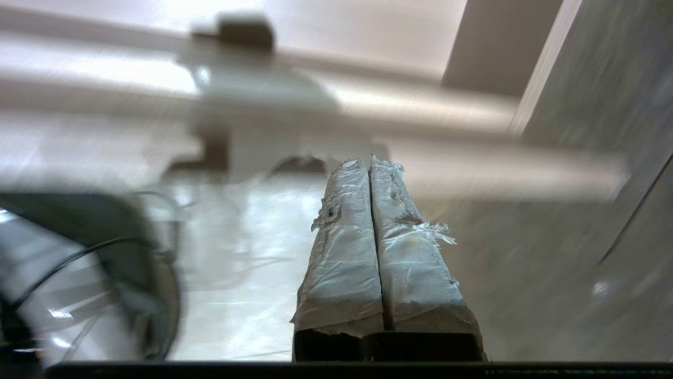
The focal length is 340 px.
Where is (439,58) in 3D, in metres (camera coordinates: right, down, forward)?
(0.108, -0.143, 0.360)

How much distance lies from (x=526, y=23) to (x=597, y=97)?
0.12 meters

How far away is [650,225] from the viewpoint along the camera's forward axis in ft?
0.94

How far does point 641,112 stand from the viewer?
0.29 m

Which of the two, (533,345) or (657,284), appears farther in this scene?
(533,345)

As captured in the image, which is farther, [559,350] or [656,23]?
[559,350]

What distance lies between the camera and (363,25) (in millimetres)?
335

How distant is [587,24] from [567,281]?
26.8 cm

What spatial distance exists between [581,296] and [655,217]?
0.11 meters

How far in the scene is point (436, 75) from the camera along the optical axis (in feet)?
1.22

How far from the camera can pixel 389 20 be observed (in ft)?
1.08

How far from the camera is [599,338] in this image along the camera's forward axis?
328 millimetres

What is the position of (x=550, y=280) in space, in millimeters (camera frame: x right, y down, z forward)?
(240, 101, 377)

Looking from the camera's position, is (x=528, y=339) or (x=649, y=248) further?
(x=528, y=339)

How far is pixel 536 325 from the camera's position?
396 mm

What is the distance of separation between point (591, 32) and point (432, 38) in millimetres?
157

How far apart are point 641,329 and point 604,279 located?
47 millimetres

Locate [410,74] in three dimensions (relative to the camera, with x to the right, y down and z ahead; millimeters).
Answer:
(79, -128, 367)

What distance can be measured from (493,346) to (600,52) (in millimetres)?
379

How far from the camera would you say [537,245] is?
0.39 metres

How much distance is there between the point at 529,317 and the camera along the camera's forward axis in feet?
1.32
